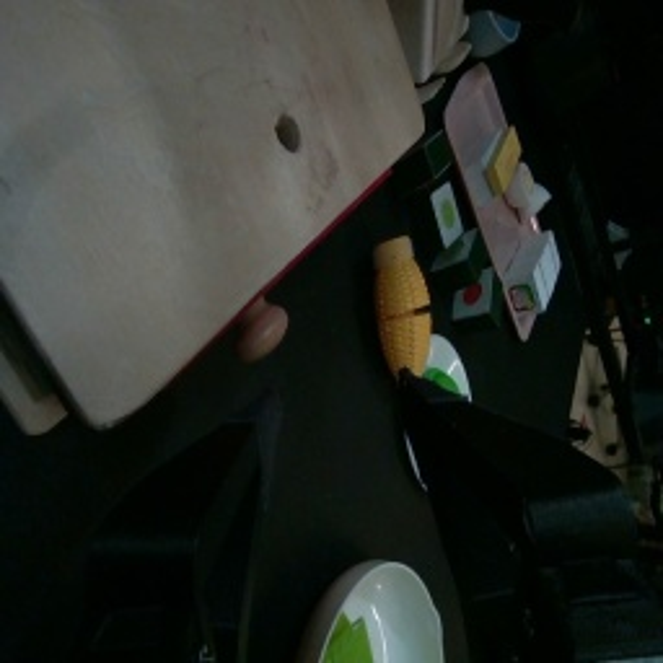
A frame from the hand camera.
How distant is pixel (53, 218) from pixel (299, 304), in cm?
Roughly 17.8 cm.
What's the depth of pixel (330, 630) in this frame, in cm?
Around 19.5 cm.
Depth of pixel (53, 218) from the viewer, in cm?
Looks like 7.1 cm.
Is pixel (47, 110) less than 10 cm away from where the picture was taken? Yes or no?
Yes.
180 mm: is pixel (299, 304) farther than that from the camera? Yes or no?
Yes.
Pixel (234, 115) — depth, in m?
0.099 m, roughly.
